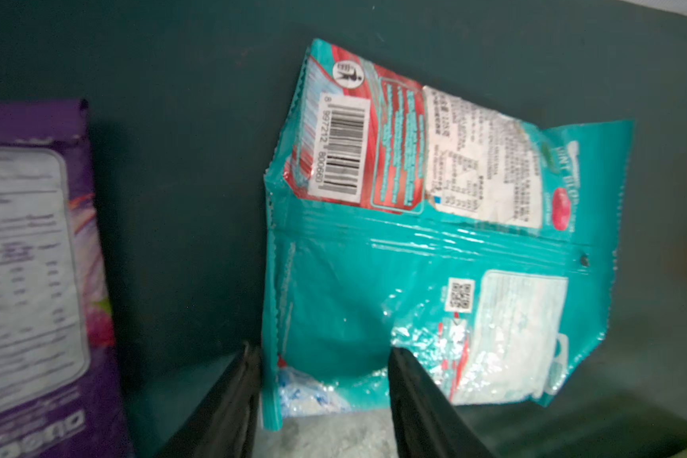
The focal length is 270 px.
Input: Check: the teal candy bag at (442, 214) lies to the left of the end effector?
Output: No.
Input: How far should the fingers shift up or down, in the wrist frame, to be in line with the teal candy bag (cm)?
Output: 4.5 cm up.
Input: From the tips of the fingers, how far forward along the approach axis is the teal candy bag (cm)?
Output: 2.1 cm.
